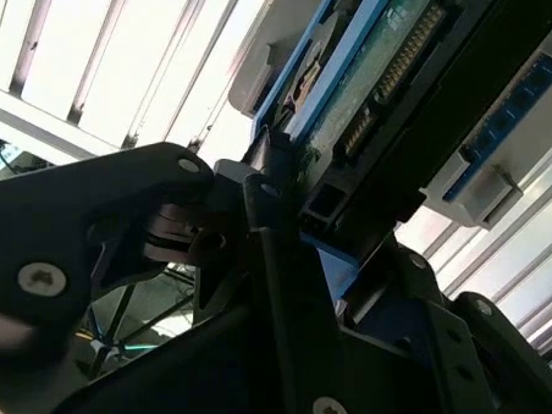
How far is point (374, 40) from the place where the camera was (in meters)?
0.121

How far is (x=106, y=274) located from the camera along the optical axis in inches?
3.88

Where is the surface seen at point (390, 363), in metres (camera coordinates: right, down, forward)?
(0.021, 0.029, 0.089)

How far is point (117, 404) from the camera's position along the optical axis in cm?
6.1

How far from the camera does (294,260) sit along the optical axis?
9.3 centimetres

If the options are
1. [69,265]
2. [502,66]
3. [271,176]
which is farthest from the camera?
[271,176]

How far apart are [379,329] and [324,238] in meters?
0.025

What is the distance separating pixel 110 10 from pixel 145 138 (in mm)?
85

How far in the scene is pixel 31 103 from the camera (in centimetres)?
32.8

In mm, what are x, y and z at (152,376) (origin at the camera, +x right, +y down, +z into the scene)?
(-17, 23, 66)

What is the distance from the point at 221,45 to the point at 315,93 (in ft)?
0.582

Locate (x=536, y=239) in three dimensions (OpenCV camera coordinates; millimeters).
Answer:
(204, 26, 373)

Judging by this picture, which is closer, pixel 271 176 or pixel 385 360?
pixel 385 360

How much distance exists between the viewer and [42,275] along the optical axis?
0.069 meters

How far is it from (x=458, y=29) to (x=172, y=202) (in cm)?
6.8

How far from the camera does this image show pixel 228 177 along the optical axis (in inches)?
4.69

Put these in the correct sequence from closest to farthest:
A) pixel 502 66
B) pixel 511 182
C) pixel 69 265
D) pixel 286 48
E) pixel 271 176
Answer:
pixel 69 265 → pixel 502 66 → pixel 271 176 → pixel 286 48 → pixel 511 182

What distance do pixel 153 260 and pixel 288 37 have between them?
0.217 m

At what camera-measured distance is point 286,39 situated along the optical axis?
29.0 cm

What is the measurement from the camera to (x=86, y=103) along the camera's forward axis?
0.328m

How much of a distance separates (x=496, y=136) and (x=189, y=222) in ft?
0.825

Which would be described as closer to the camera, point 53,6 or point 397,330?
point 397,330

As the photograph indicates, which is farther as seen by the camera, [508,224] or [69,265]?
[508,224]
